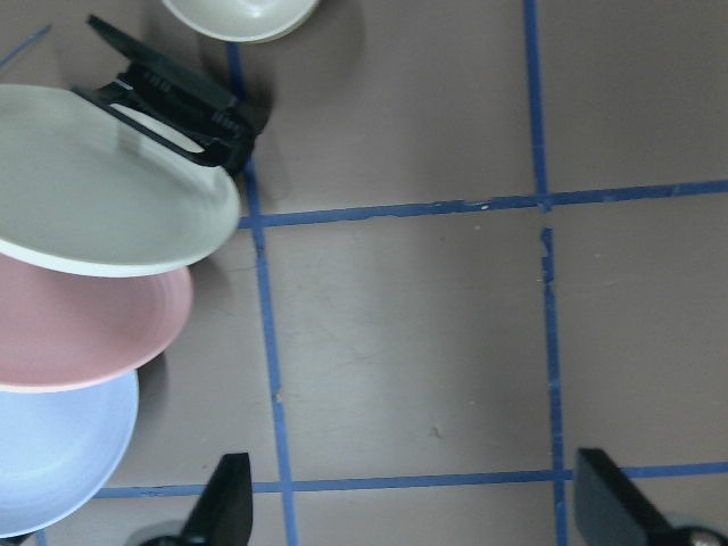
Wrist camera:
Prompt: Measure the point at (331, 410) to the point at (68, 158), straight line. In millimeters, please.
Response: About 286 mm.

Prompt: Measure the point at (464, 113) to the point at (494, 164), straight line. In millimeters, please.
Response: About 48 mm.

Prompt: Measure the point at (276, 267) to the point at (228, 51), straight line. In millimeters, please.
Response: About 181 mm.

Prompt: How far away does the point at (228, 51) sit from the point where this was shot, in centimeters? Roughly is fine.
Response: That's 43 cm.

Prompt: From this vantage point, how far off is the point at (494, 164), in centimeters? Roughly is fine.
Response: I'd say 43 cm.

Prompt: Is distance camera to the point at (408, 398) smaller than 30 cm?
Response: No.

